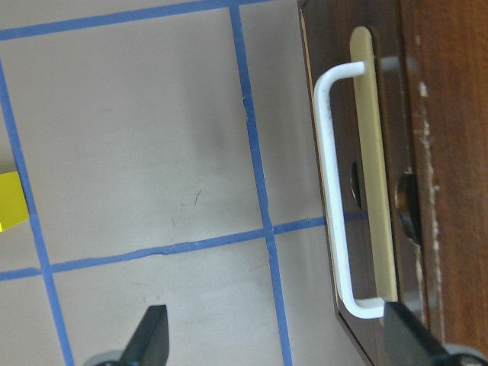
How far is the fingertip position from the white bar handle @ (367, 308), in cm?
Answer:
approximately 10.6 centimeters
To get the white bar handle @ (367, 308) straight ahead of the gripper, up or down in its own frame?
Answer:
down
